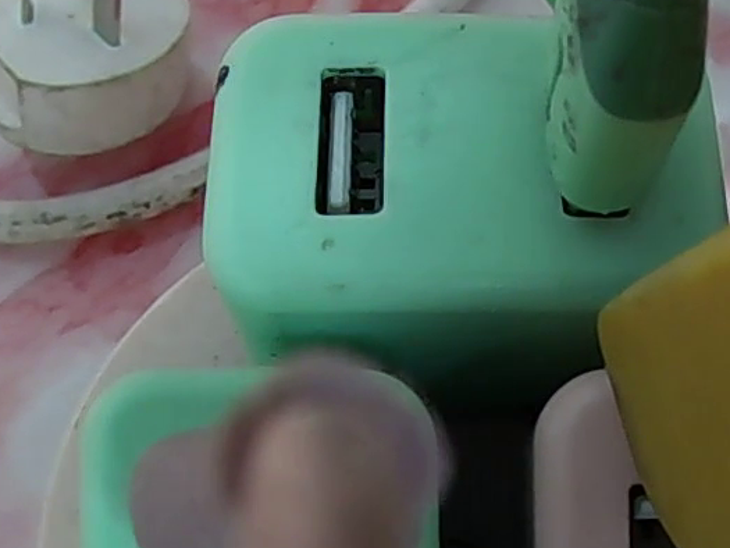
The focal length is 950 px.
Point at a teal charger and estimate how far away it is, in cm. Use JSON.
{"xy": [388, 216], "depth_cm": 6.6}
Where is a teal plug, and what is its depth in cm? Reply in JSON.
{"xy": [630, 13], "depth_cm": 4.8}
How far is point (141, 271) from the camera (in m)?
0.145
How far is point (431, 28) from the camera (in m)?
0.069
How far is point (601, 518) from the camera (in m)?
0.064
